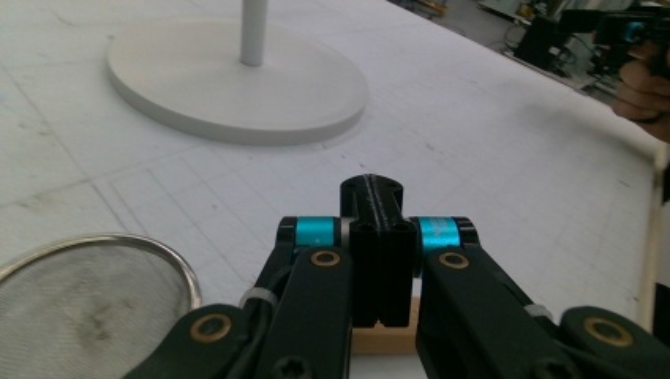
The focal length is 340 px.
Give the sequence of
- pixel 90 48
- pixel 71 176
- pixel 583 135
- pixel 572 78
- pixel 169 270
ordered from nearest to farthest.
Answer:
1. pixel 169 270
2. pixel 71 176
3. pixel 90 48
4. pixel 583 135
5. pixel 572 78

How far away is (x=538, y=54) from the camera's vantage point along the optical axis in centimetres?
264.2

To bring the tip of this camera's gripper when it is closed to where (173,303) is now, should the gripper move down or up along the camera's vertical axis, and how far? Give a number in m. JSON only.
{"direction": "down", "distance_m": 0.039}

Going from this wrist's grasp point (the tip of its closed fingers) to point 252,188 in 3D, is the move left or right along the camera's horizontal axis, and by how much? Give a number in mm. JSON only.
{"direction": "left", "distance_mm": 57}

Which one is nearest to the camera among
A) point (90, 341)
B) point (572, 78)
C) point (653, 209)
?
point (90, 341)

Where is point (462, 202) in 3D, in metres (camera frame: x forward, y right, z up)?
(0.236, 0.087, -0.009)

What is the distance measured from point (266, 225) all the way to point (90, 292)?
0.079 metres

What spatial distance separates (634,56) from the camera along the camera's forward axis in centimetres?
32.9

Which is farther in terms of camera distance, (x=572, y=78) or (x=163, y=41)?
(x=572, y=78)

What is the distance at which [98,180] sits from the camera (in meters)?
0.174

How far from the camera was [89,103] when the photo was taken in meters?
0.218

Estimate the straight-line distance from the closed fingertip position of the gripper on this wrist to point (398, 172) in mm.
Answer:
136

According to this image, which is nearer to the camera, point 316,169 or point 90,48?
point 316,169

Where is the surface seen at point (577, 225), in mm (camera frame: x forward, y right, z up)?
(252, 179, -26)

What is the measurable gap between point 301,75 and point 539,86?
1.253ft

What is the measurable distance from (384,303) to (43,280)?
0.136 meters

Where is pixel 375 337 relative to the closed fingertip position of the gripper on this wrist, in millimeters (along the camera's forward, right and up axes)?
(16, 6, -49)

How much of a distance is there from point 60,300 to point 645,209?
16.16 inches

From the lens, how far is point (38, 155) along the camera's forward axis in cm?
17.7

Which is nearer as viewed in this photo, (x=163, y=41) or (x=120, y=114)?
(x=120, y=114)

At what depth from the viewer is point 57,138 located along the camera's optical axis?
189 mm

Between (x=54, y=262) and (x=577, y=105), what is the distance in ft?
1.910

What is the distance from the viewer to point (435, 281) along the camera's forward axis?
0.211 feet

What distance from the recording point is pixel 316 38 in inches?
16.03

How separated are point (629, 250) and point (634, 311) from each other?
64 mm

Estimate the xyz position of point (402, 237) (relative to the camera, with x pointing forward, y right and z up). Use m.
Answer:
(0.075, 0.015, -0.011)

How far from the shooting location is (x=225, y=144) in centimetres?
22.1
